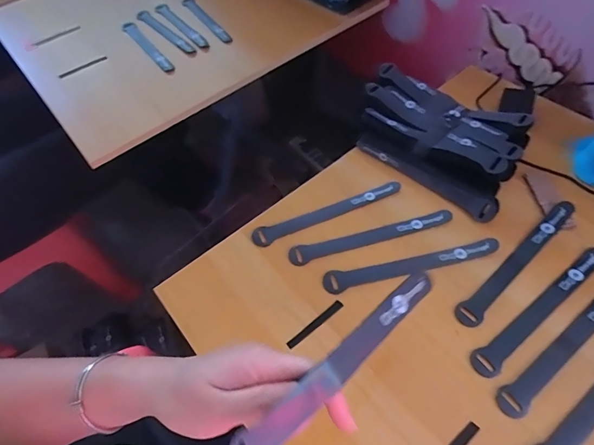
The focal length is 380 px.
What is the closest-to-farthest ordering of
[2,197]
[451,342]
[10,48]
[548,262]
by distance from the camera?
[451,342] < [548,262] < [2,197] < [10,48]

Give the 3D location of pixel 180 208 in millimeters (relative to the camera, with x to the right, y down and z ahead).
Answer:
(-442, -55, 1454)

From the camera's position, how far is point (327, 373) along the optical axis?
225mm

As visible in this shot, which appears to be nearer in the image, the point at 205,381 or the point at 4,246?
the point at 205,381

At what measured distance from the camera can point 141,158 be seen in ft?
2.482

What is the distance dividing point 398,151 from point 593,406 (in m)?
0.339

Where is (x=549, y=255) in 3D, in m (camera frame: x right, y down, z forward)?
(0.283, 0.037, 0.429)

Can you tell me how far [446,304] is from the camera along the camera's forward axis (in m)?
0.399

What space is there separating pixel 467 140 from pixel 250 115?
34.08 inches

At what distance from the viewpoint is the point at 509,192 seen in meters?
0.479

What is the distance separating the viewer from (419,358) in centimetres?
36.5

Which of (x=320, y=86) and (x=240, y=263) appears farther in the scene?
(x=320, y=86)

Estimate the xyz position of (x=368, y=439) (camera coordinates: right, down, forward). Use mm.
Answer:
(63, 192, 338)

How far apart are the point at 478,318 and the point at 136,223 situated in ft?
4.222

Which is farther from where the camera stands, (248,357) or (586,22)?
(586,22)

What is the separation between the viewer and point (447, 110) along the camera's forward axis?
53.5cm

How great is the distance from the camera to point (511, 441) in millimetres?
330

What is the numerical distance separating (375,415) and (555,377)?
174mm

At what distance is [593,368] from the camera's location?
14.14 inches

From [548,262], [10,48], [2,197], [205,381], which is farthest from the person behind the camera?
[10,48]

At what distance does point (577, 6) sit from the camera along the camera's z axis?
540 millimetres

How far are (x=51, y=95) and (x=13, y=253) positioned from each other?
574 millimetres

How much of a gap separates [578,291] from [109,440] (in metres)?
0.514
